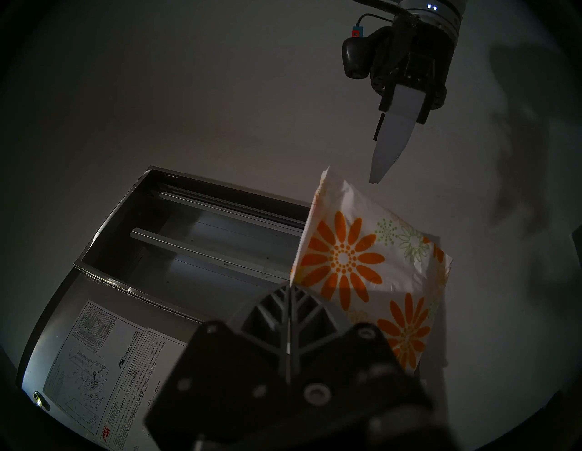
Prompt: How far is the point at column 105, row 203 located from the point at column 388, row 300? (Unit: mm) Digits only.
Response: 698

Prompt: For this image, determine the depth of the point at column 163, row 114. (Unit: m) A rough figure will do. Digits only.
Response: 0.72

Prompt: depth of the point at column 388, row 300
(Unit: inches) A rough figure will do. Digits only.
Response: 6

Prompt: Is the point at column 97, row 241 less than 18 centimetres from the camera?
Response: nope

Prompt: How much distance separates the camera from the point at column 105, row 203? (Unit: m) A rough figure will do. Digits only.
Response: 0.53

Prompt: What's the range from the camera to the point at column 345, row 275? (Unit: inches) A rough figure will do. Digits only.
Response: 6

